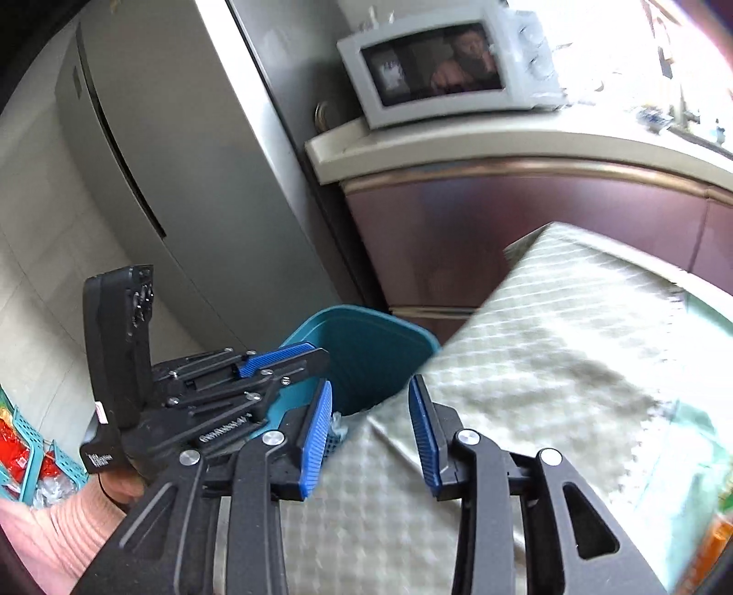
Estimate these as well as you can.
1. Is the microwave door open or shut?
The microwave door is shut.
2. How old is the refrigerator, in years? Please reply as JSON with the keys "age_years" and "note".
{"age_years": null, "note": "The photo can't show how old the refrigerator is."}
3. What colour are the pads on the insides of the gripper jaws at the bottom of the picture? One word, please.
Blue
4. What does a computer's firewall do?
It filters network traffic to block unwanted connections.
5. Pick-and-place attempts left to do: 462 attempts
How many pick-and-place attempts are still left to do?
There are 462 attempts left to do.
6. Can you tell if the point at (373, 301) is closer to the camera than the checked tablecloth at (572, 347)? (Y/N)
N
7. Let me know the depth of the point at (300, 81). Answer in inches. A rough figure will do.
About 16 in
